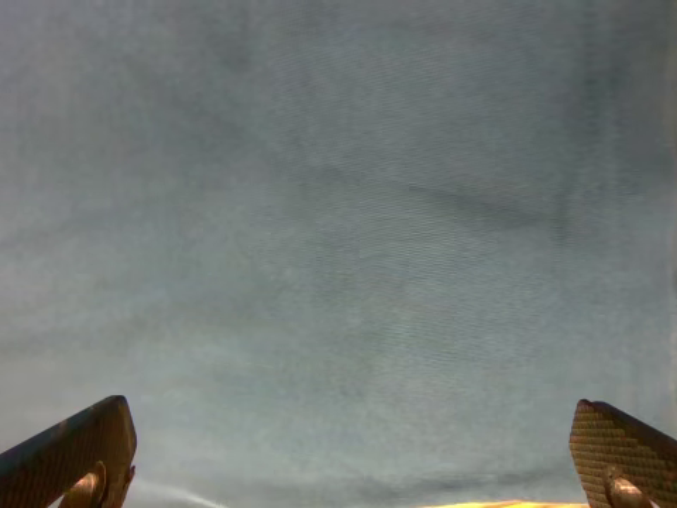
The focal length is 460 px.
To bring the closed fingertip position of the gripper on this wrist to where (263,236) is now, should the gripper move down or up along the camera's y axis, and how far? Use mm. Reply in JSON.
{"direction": "up", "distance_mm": 41}

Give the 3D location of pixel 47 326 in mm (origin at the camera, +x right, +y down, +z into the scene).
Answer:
(-133, 33, 216)

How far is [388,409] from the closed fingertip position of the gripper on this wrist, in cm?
11.5

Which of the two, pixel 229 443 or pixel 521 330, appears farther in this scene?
pixel 229 443

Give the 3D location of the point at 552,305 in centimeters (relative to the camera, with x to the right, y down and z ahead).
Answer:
(8.1, 1.9, 16.8)

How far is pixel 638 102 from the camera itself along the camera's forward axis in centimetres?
13.5

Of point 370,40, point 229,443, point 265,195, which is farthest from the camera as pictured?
point 229,443

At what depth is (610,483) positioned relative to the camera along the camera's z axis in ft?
0.264

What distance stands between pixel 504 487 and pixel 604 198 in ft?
0.468

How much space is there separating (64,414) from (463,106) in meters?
0.242

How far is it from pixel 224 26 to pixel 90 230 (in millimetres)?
99

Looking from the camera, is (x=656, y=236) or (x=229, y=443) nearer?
(x=656, y=236)

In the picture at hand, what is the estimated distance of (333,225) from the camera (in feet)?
0.559

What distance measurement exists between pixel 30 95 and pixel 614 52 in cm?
19.7

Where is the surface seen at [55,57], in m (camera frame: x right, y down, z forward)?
(-0.098, -0.068, 0.162)

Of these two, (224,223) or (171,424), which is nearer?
(224,223)

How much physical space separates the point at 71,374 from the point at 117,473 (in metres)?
0.162

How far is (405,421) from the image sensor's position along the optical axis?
0.204 meters

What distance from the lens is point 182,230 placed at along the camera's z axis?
0.182m

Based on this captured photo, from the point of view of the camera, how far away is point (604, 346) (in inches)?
6.75

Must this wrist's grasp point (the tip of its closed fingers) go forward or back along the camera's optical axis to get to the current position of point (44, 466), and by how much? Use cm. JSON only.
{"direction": "back", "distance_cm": 2.5}

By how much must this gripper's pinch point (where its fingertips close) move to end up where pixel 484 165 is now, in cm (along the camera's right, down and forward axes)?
(4.4, -6.4, 5.7)

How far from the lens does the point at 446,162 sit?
15.3 cm

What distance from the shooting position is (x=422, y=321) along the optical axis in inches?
7.12

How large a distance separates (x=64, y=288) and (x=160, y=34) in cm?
11.8

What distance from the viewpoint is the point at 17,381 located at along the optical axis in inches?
9.27

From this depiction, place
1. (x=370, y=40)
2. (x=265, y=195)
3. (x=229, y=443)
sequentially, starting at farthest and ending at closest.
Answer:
(x=229, y=443) → (x=265, y=195) → (x=370, y=40)
